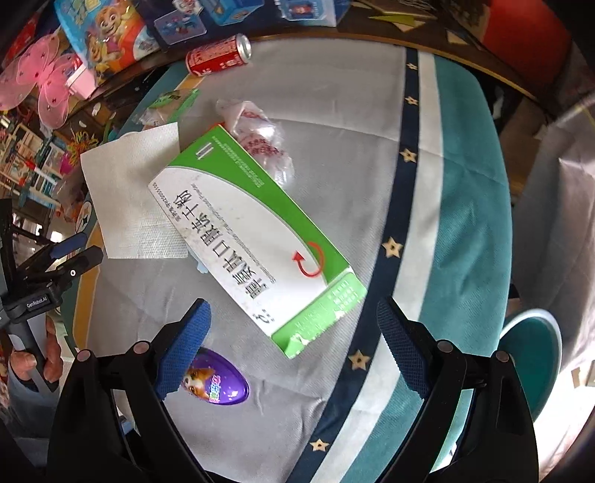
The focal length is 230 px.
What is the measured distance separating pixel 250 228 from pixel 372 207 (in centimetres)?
10.0

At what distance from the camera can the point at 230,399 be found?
145 mm

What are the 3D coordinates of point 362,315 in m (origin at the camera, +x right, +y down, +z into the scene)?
(0.051, 0.057, 0.157)

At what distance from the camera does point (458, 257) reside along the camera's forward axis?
153 millimetres

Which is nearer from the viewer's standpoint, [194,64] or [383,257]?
[383,257]

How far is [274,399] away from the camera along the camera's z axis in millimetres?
150

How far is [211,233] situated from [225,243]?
0.036 feet

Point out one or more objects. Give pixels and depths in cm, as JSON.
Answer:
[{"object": "box", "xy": [257, 242], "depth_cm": 13.9}, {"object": "crumpled plastic bag", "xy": [260, 141], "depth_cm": 17.8}, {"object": "purple egg", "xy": [219, 383], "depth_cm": 14.6}, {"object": "napkin", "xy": [130, 193], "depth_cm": 19.1}, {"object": "can", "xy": [219, 56], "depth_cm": 24.3}]

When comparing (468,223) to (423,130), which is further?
(423,130)

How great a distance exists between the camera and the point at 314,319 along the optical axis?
14.0 cm

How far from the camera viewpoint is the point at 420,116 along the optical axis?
0.193 meters

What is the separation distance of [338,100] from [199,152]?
0.164 metres

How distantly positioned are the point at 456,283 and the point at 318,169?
154 millimetres

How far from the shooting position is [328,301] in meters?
0.140

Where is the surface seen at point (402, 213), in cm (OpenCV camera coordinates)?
(8.8, -2.1, 17.2)

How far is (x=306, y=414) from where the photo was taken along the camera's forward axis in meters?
0.142

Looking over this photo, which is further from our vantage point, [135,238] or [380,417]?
[135,238]

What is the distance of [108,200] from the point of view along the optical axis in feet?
0.617
